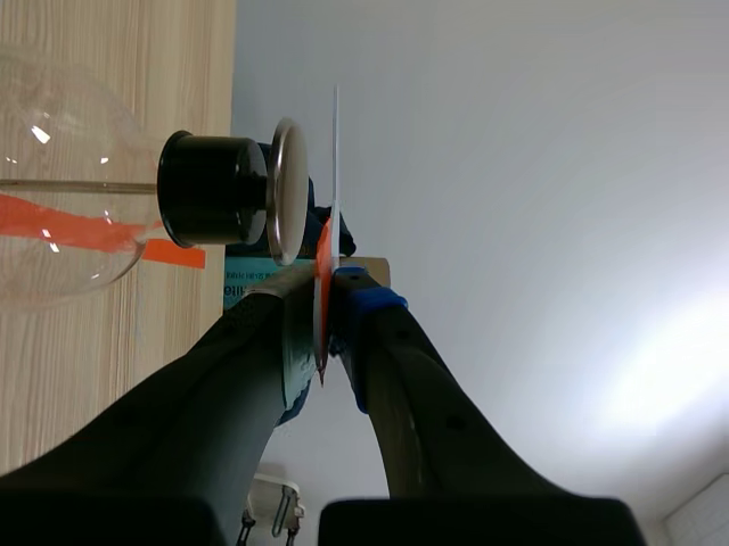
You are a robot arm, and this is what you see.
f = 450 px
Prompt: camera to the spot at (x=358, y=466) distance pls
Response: 202.7 centimetres.

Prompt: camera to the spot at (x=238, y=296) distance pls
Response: 59.6 centimetres.

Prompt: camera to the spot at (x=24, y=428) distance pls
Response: 24.3 centimetres.

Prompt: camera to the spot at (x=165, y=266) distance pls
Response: 39.6 centimetres.

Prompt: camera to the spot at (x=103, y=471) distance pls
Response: 5.4 centimetres.

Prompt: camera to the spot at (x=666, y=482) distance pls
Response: 205.5 centimetres.

